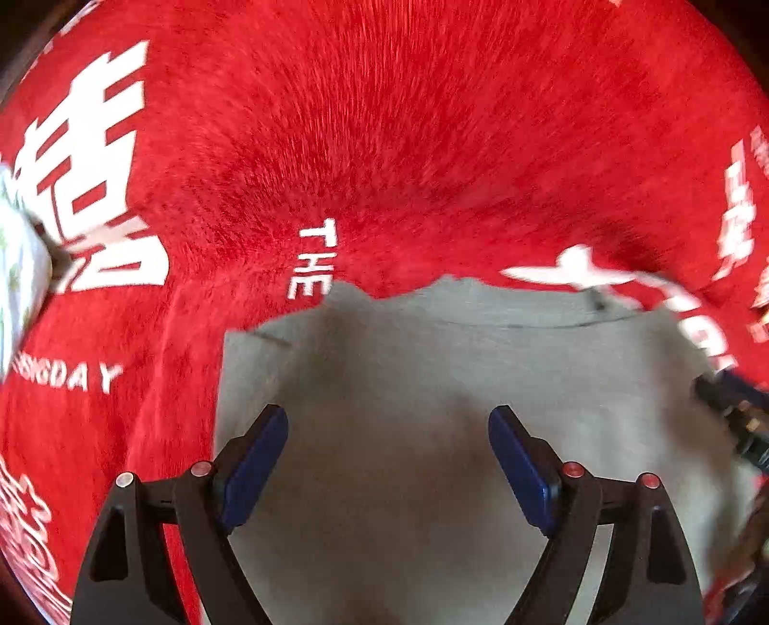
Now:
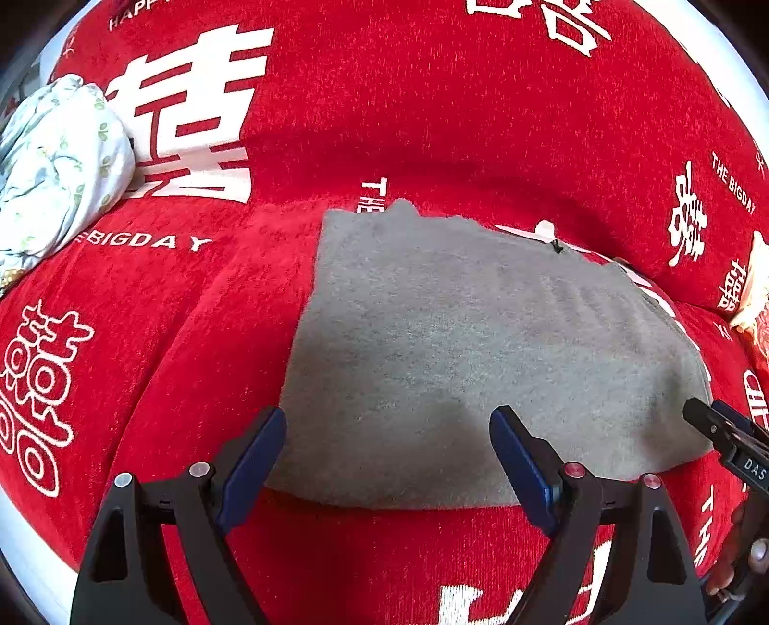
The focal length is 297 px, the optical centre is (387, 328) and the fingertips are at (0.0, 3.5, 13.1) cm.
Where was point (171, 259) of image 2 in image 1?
[86, 408]
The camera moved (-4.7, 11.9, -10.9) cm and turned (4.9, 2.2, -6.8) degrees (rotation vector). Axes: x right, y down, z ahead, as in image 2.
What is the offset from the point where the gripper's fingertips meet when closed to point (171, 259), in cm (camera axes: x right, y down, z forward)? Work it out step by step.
Same point in image 1: (86, 408)
Lens distortion: too large to triangulate
Depth by eye ≈ 24.0 cm
Right of the camera ≈ -22.2 cm
Down from the camera ≈ -7.1 cm
From the fingertips = (right, down, depth) - fingertips = (-22.2, -7.1, 24.0) - (0.0, 3.5, 13.1) = (-22.2, -10.6, 10.9) cm
Would the fingertips close on that exact spot? no
